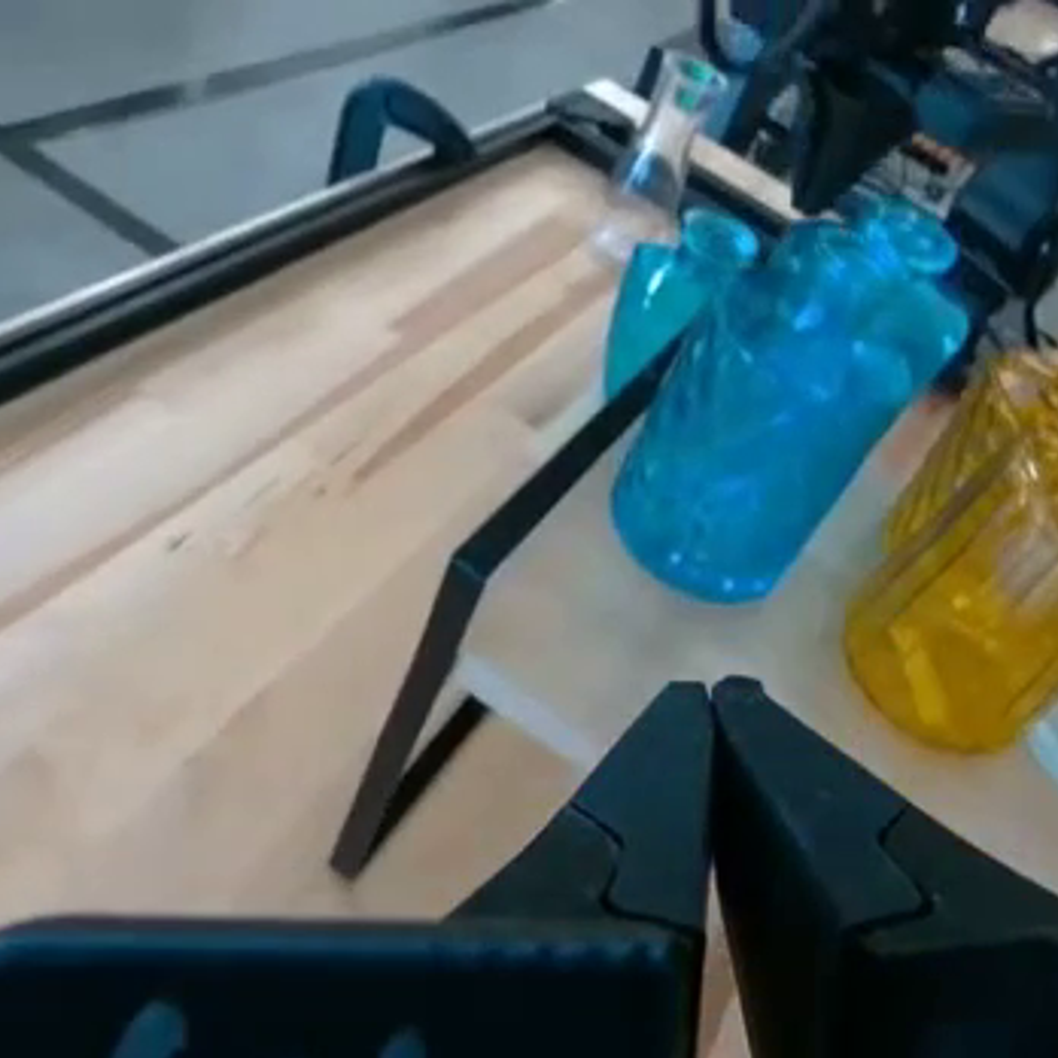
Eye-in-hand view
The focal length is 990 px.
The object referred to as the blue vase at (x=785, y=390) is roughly 11 cm long.
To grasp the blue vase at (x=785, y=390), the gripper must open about 6 cm.
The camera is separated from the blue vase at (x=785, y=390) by 27 cm.
